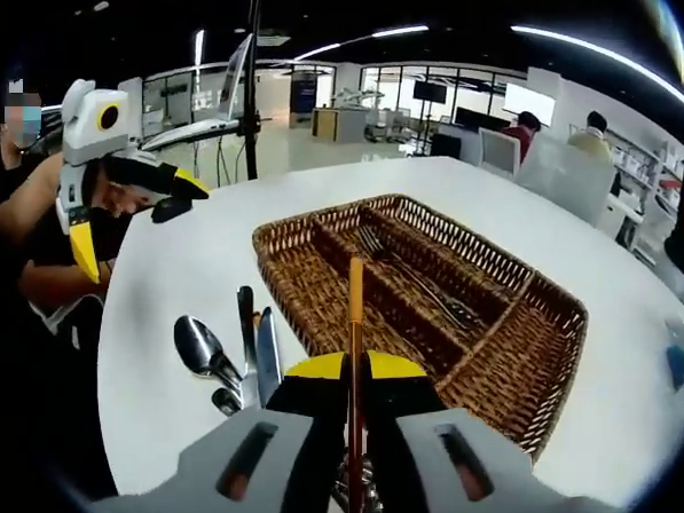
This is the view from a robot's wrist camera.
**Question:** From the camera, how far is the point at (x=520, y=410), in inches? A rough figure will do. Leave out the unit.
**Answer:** 5

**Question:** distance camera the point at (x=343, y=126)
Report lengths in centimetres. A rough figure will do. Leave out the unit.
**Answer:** 422

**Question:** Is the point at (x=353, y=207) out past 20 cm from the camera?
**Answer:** Yes

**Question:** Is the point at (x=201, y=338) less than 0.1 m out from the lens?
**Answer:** No

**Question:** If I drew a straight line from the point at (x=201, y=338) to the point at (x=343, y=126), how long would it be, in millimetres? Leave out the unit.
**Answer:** 4797

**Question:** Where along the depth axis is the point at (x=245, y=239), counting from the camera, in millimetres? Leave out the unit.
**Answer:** 356

